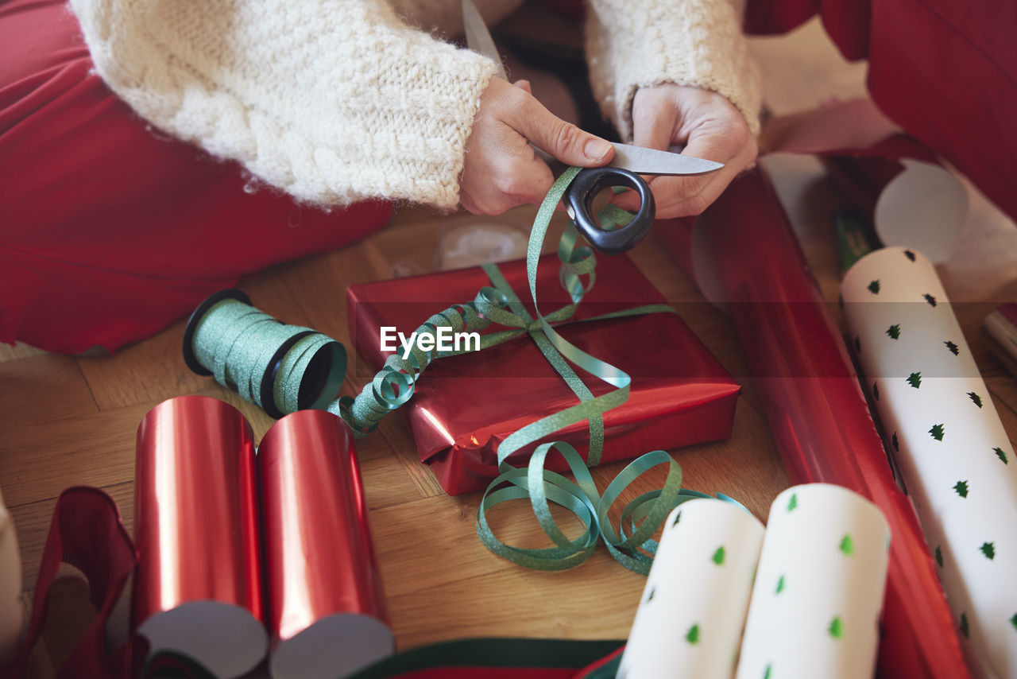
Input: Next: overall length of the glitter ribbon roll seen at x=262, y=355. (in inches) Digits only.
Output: 3.9
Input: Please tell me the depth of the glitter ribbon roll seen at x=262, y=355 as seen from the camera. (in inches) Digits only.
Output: 26.6
